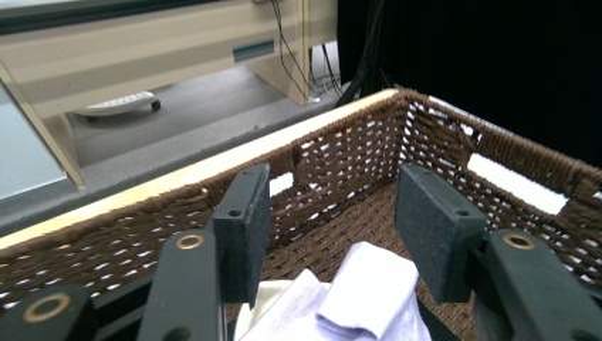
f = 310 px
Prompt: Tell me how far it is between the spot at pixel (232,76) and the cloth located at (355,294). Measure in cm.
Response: 213.6 cm.

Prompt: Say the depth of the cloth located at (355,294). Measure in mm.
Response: 202 mm.

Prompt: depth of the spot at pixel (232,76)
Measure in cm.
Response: 213.8 cm.

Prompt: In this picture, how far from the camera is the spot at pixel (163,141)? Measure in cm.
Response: 156.9 cm.

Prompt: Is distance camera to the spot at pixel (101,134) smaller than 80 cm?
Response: No.

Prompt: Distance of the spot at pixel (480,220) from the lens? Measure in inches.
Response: 2.8 in.

